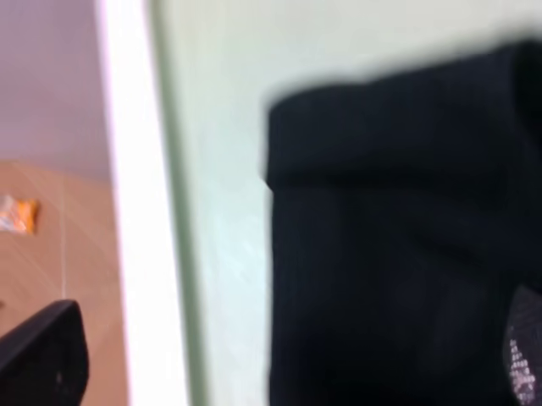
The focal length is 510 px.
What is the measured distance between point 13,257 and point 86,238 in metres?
0.20

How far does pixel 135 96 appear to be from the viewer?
0.929 ft

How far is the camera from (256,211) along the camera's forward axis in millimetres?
247

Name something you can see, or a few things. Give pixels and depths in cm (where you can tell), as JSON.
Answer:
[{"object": "tray floor", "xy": [216, 169], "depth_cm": 25.9}, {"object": "black cloth", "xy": [398, 255]}]

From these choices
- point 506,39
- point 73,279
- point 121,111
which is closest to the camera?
point 506,39

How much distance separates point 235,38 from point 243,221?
95 millimetres

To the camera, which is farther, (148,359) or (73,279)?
(73,279)

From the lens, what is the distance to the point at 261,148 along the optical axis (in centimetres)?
25.1

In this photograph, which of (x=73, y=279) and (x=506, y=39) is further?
(x=73, y=279)

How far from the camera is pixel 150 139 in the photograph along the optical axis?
0.905 ft

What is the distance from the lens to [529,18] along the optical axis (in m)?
0.21

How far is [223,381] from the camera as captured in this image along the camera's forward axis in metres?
0.24

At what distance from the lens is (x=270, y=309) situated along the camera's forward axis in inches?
9.17

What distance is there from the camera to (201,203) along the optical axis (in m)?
0.26

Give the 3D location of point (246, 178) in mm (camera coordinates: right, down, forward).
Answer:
(-12, -10, 252)

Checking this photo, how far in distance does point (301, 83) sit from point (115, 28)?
12.0 centimetres

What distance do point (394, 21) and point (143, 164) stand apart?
0.14 metres

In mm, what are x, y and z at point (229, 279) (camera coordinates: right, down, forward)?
(-20, 38, 248)
